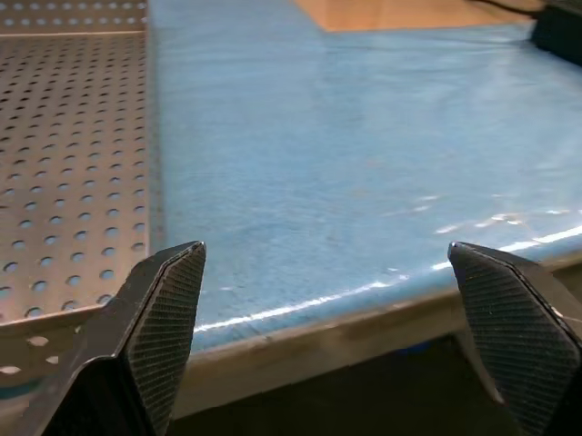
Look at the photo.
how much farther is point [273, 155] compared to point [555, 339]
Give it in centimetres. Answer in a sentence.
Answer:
The additional distance from the camera to point [273, 155], beyond point [555, 339], is 18.2 cm.
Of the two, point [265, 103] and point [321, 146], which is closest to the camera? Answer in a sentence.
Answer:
Of point [265, 103] and point [321, 146], the shallower in depth is point [321, 146].
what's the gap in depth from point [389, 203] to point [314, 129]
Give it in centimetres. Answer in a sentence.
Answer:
Taking point [389, 203] as the reference, point [314, 129] is farther away by 5.7 cm.
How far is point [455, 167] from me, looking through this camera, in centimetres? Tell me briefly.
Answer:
The camera depth at point [455, 167] is 24.6 cm.
